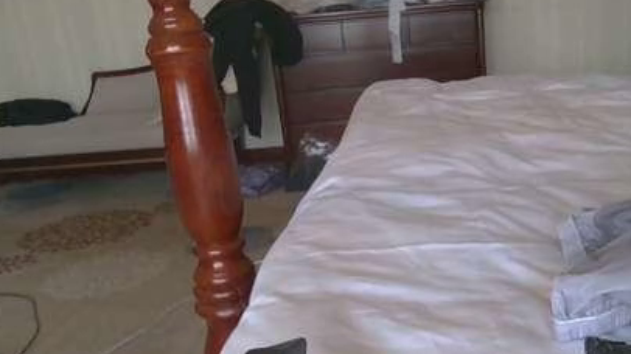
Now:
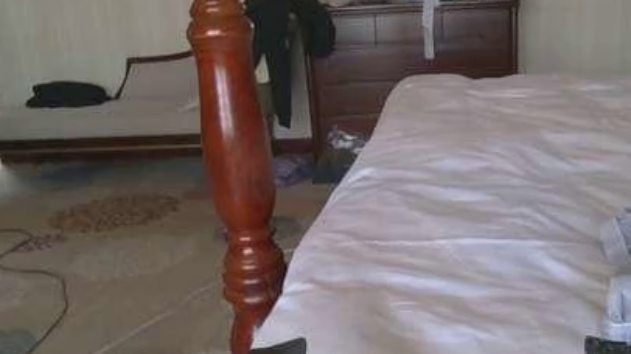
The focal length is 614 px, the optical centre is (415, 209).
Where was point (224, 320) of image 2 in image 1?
[198, 335]
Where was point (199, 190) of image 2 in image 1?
[171, 203]
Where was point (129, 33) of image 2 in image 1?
[93, 46]
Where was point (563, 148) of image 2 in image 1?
[526, 149]
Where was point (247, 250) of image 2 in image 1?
[217, 264]
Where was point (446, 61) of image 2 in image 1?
[414, 65]
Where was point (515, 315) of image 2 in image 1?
[474, 318]
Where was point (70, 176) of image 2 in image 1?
[38, 195]
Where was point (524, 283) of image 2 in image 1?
[484, 286]
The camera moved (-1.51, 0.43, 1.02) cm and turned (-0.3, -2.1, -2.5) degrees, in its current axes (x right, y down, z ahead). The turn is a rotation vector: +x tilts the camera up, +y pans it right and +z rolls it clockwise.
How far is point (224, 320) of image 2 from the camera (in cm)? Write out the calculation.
Match in image 1: (198, 335)
Lens distortion: small
Corrected for the turn = (198, 335) rotated by (0.3, 2.1, 2.5) degrees = (218, 321)
Disparity in x = 218 - 224 = -6 px, too small to triangulate
Depth ≈ 180.7 cm
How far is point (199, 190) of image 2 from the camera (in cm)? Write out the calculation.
Match in image 1: (171, 203)
Lens distortion: small
Corrected for the turn = (171, 203) rotated by (0.3, 2.1, 2.5) degrees = (197, 190)
Disparity in x = 197 - 199 = -2 px, too small to triangulate
Depth ≈ 317.8 cm
